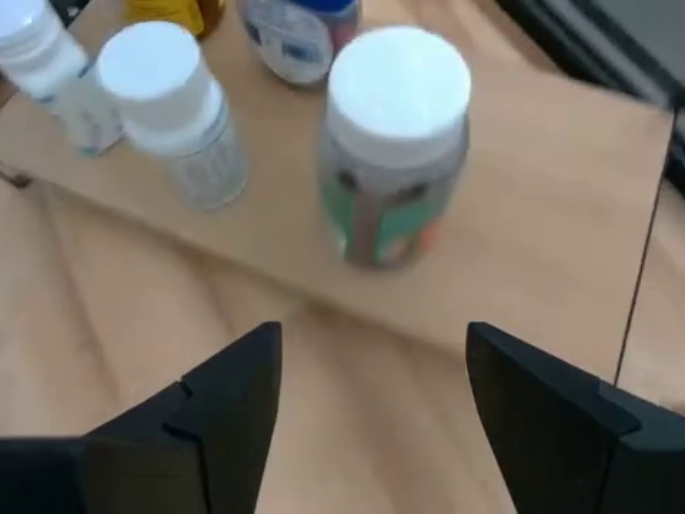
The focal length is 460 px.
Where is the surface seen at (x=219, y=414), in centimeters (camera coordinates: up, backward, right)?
(-2.2, -6.3, -1.7)

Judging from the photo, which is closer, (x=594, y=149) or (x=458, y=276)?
(x=458, y=276)

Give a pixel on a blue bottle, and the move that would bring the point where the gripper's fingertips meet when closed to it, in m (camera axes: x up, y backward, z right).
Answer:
[297,29], offset (0.142, -0.140, -0.033)

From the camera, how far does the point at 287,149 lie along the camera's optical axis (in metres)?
0.286

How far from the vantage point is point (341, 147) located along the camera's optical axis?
0.171 m

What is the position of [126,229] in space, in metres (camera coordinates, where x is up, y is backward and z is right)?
(0.019, -0.318, -0.150)

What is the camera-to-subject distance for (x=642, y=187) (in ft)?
0.898

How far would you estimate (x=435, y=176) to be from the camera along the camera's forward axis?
0.578 ft

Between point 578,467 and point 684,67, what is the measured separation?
435mm

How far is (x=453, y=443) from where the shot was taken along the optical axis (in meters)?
0.266

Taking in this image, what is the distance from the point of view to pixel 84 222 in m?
0.321

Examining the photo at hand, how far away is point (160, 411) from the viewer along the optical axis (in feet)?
0.207

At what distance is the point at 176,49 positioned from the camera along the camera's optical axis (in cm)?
19.6

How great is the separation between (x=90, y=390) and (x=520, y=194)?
0.283 meters

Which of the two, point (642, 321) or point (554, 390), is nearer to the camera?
point (554, 390)

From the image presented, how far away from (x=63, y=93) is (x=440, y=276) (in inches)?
8.78

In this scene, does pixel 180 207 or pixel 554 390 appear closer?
pixel 554 390

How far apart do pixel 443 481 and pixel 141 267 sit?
230 millimetres
